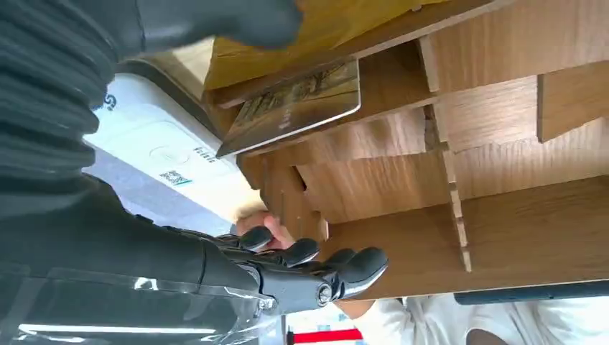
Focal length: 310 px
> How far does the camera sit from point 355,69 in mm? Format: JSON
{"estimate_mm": 118}
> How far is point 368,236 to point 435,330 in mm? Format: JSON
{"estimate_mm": 644}
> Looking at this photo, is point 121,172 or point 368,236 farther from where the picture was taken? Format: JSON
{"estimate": "point 121,172"}
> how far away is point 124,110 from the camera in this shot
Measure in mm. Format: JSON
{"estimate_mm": 207}
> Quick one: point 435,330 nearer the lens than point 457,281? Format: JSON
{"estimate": false}
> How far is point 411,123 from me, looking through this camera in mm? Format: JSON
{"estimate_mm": 163}
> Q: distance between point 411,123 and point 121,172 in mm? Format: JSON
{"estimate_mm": 2150}
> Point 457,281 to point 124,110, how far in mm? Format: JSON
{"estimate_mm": 247}
